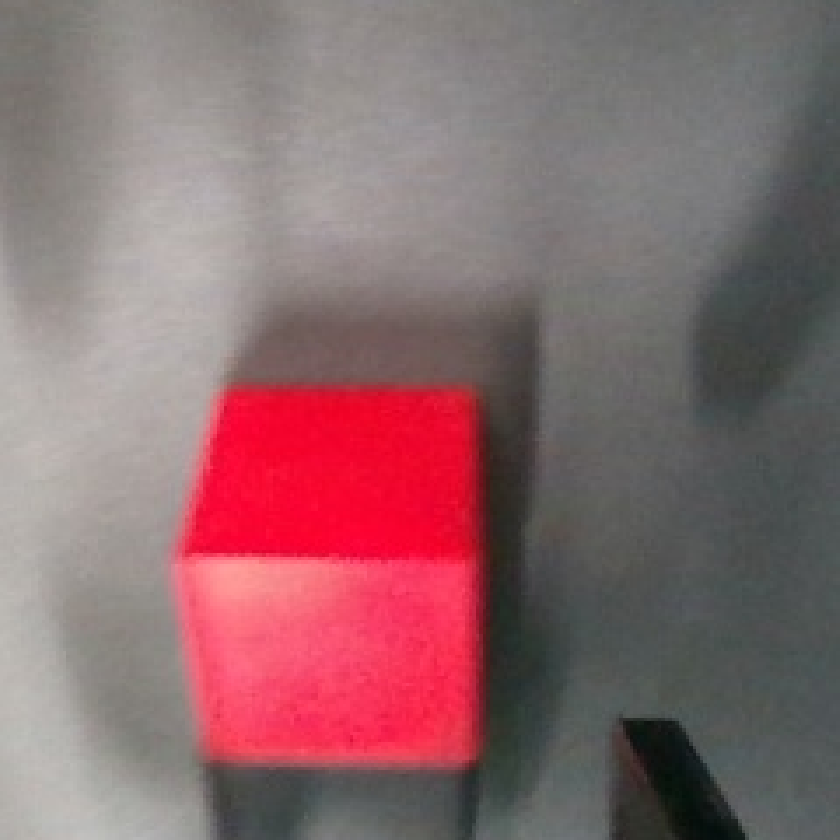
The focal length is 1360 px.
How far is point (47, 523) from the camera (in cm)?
20.2
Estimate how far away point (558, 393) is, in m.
0.18
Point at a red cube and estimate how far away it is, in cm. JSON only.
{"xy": [330, 547], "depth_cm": 14.8}
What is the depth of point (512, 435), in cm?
18.5
